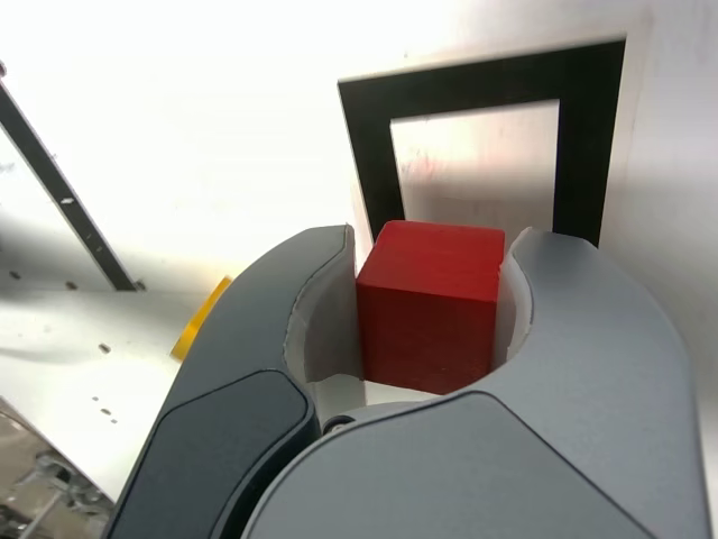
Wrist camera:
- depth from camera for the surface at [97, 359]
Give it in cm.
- About 36.5 cm.
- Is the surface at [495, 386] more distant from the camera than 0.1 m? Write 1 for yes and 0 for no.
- 0
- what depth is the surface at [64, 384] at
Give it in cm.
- Approximately 41.5 cm.
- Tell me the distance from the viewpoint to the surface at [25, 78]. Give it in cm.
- 20.7 cm.
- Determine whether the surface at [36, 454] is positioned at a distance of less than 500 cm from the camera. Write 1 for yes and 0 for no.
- 1
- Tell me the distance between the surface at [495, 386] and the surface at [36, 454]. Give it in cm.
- It comes to 362.7 cm.
